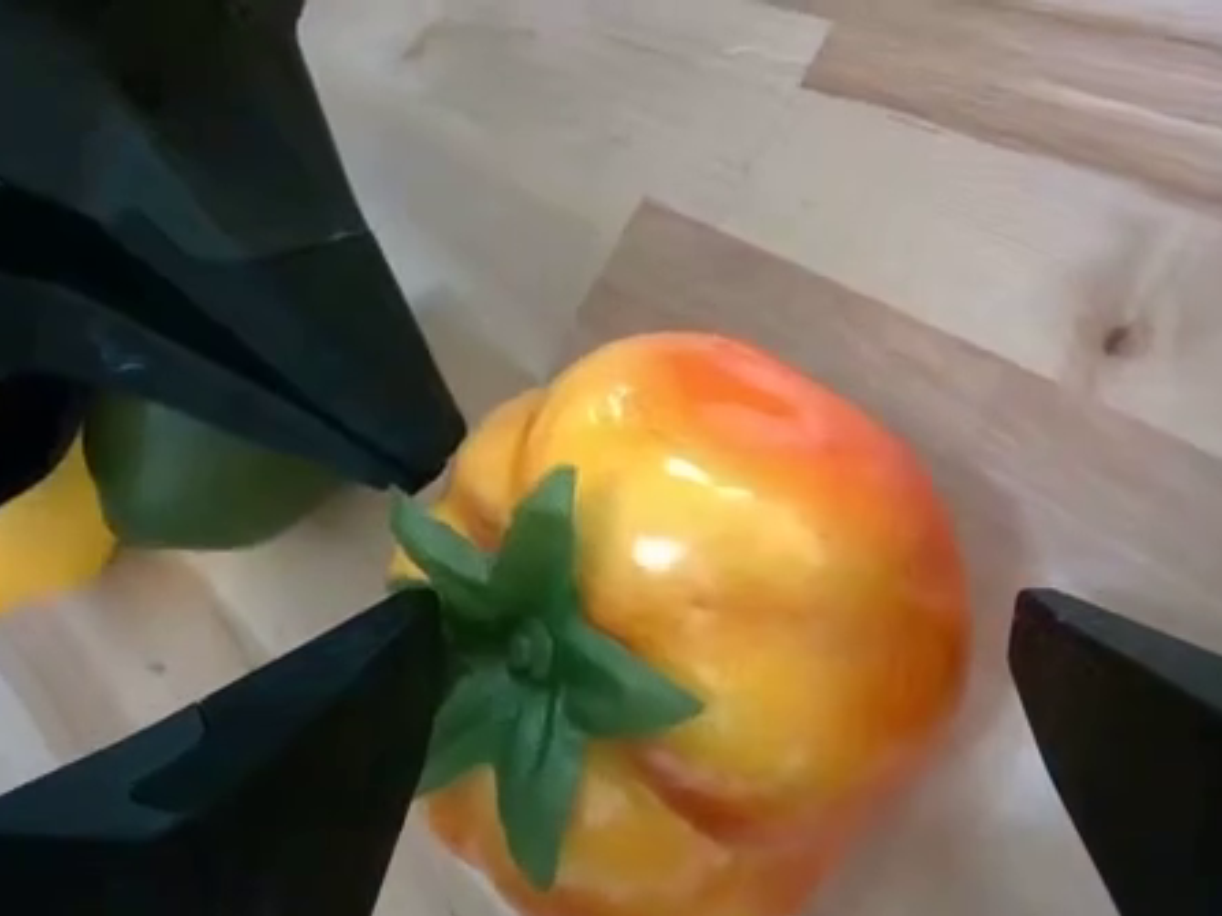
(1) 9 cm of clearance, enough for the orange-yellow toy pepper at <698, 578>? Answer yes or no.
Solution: yes
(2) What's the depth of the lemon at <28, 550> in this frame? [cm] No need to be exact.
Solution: 21 cm
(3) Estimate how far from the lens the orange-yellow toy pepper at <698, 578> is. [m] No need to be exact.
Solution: 0.10 m
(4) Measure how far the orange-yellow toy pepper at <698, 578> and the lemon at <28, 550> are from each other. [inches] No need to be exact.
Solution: 8 in
